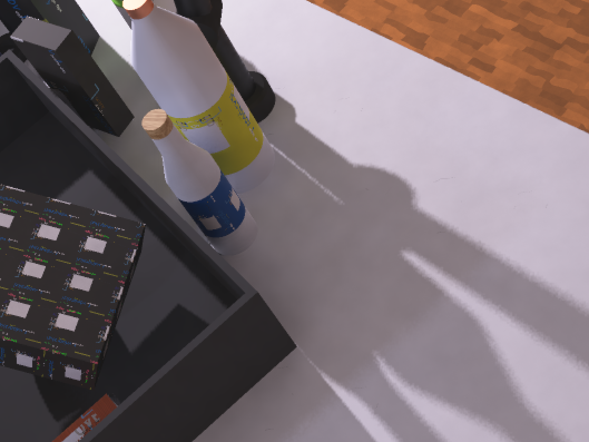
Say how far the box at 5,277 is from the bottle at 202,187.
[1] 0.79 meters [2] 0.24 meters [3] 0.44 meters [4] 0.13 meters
[2]
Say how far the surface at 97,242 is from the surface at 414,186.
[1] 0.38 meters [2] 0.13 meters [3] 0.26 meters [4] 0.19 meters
[1]
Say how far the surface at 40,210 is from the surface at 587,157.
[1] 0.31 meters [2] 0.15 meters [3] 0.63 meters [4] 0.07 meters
[3]
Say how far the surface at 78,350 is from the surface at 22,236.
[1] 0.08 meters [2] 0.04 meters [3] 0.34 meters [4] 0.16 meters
[4]
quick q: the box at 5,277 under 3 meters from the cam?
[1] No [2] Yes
[2]
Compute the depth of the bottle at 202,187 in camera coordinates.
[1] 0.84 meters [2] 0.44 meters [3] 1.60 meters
[3]
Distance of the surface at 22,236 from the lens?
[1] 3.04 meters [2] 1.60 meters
[2]
